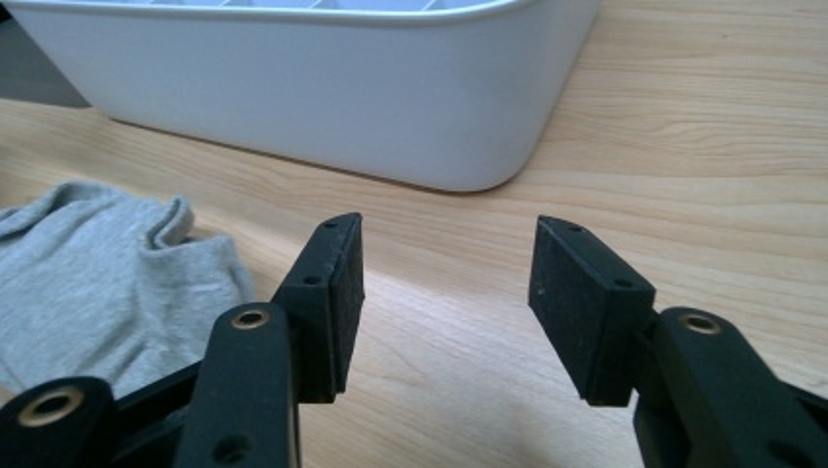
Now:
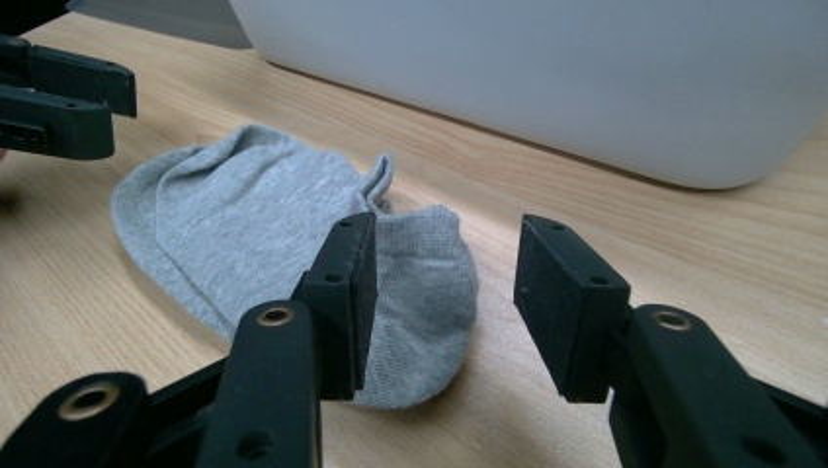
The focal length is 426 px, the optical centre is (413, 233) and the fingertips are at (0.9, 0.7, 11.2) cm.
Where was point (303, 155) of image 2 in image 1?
[124, 204]
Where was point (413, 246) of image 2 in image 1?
[184, 275]
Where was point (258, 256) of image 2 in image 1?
[56, 307]
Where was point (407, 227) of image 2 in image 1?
[176, 259]
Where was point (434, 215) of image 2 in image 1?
[199, 245]
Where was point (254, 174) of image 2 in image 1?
[69, 229]
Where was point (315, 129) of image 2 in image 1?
[147, 179]
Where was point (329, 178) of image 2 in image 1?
[139, 223]
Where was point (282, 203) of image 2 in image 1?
[91, 253]
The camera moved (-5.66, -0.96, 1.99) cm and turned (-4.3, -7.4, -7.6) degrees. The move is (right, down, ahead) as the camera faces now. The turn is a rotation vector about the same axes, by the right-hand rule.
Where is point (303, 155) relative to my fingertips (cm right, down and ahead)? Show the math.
Same point in image 1: (124, 204)
Lens distortion: small
Corrected for the turn = (124, 204) rotated by (4.3, 7.4, 7.6) degrees = (203, 143)
Disparity in x = 203 - 303 = -100 px
Pixels from centre = 203 - 413 = -210 px
Depth = (focal length * move right - pixels from centre * move ahead) / disparity = (426 * (-5.66) - (-210) * 1.99) / (-100) = (-2411.16 - (-417.9)) / (-100) = -1993.26 / (-100) = 19.9 cm
Right of the camera = (x - centre x) * depth / focal length = (303 - 413) * 19.9 / 426 = -5.1 cm
Down from the camera = (y - centre y) * depth / focal length = (155 - 233) * 19.9 / 426 = -3.6 cm
From the fingertips = (right, down, depth) - fingertips = (-5.1, -3.6, 19.9) - (0.9, 0.7, 11.2) = (-6.0, -4.3, 8.7) cm
Between the fingers? no
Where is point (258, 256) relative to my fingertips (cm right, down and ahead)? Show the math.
Same point in image 1: (56, 307)
Lens distortion: small
Corrected for the turn = (56, 307) rotated by (4.3, 7.4, 7.6) degrees = (139, 230)
Disparity in x = 139 - 258 = -119 px
Pixels from centre = 139 - 413 = -274 px
Depth = (focal length * move right - pixels from centre * move ahead) / disparity = (426 * (-5.66) - (-274) * 1.99) / (-119) = (-2411.16 - (-545.26)) / (-119) = -1865.9 / (-119) = 15.7 cm
Right of the camera = (x - centre x) * depth / focal length = (258 - 413) * 15.7 / 426 = -5.7 cm
Down from the camera = (y - centre y) * depth / focal length = (256 - 233) * 15.7 / 426 = 0.8 cm
From the fingertips = (right, down, depth) - fingertips = (-5.7, 0.8, 15.7) - (0.9, 0.7, 11.2) = (-6.6, 0.1, 4.5) cm
Between the fingers? no
